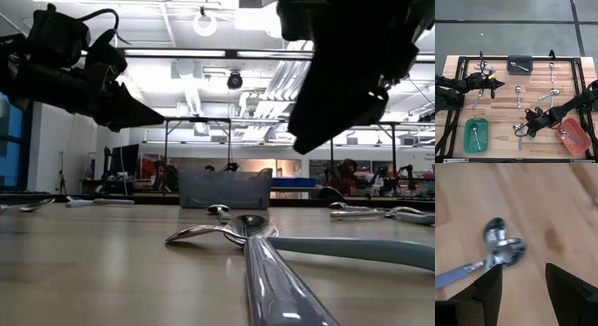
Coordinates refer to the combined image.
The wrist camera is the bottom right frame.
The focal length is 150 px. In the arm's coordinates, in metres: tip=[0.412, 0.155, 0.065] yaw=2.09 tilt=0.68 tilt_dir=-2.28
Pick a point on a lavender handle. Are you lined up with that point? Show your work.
Lavender handle: at (447, 278)
Going straight down, the gripper lands at: (535, 275)
Offset right in the picture ~ -0.113 m
Offset up in the picture ~ -0.004 m
Picture right, in the arm's axes = (cos(yaw), sin(yaw)) = (cos(2.09), sin(2.09)) = (-0.496, 0.868)
Picture up, in the arm's axes = (-sin(yaw), cos(yaw)) = (-0.868, -0.496)
Move = offset right * picture right + offset up * picture up = -0.113 * (-0.496, 0.868) + (-0.004) * (-0.868, -0.496) = (0.060, -0.096) m
Goal = tip + move = (0.412, 0.155) + (0.060, -0.096) = (0.472, 0.059) m
Distance to move = sqrt(0.060**2 + (-0.096)**2) = 0.113 m
Lined up (within 0.02 m)? 0.113 >= 0.02, so no
